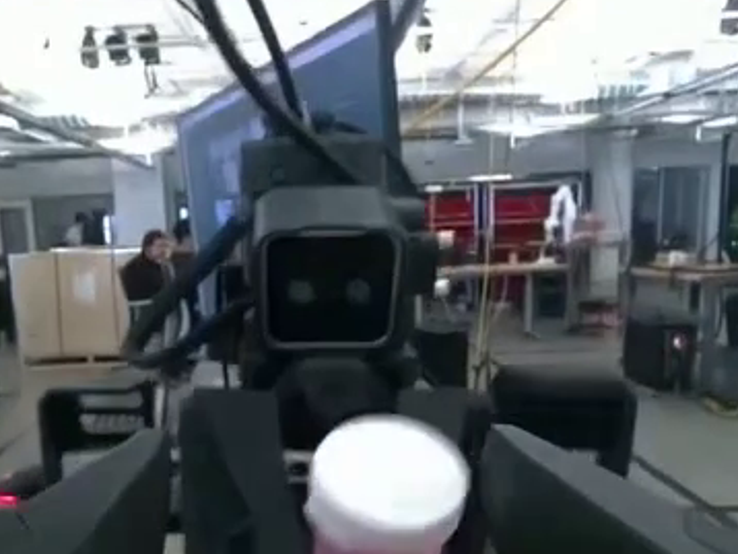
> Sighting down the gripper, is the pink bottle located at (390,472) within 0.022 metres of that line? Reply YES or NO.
YES
